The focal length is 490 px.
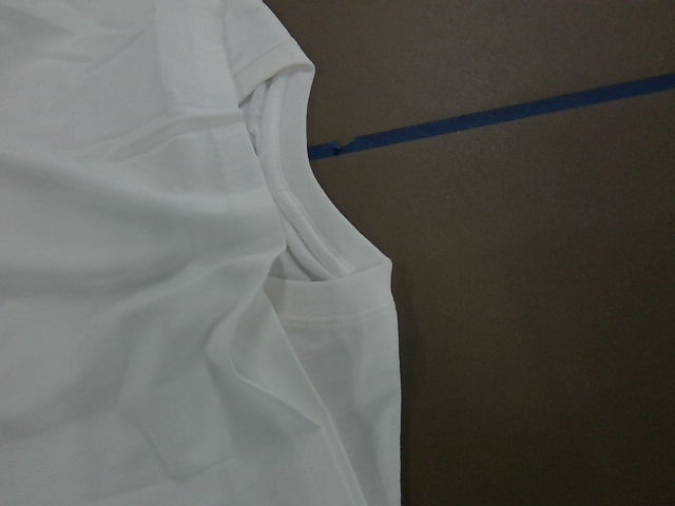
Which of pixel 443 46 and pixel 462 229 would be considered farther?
pixel 443 46

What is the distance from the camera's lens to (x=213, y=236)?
0.287 meters

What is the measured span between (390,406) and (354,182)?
128 mm

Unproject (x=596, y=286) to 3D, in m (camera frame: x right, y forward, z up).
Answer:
(0.131, 0.249, -0.018)

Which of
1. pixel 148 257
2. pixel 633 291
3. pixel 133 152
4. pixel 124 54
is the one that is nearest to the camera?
pixel 633 291

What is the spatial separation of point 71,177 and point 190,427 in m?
0.185

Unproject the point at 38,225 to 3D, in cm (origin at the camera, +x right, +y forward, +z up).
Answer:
(-19.2, 31.1, 1.7)

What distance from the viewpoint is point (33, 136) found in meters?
0.340

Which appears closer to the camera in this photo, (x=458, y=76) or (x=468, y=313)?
(x=468, y=313)

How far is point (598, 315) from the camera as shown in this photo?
0.244 m

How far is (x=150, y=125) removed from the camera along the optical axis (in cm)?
32.5

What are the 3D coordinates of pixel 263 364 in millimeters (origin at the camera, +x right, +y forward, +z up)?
(-40, 255, -59)

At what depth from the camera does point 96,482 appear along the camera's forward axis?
253 millimetres

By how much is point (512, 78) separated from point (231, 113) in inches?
6.97

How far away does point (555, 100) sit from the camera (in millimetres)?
286

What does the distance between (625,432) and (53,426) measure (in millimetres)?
293

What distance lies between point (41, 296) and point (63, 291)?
1.5 cm

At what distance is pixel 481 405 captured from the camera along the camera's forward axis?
0.784ft

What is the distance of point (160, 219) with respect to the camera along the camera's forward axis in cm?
29.8

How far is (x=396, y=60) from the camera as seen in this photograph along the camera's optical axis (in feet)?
1.026

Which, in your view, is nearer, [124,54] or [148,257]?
[148,257]

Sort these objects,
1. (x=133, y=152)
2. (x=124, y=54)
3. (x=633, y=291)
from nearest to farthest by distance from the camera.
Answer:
(x=633, y=291) → (x=133, y=152) → (x=124, y=54)

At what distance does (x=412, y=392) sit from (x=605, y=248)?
125 millimetres
